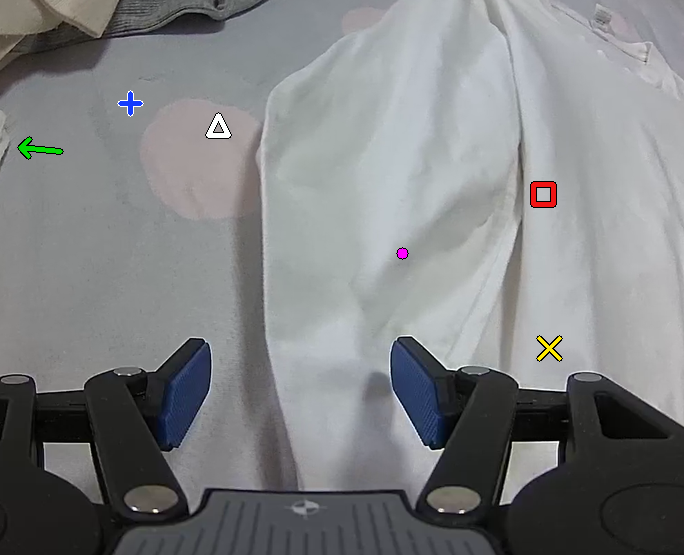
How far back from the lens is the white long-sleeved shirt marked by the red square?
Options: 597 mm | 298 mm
298 mm
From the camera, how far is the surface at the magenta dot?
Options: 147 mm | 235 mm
235 mm
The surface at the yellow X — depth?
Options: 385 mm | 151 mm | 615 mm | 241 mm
241 mm
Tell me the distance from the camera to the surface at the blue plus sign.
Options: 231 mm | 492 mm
231 mm
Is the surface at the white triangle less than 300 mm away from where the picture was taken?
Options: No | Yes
Yes
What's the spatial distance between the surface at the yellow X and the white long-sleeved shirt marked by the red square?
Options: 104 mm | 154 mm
104 mm
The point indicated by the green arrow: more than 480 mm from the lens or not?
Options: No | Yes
No
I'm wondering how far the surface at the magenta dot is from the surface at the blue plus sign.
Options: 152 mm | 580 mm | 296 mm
152 mm
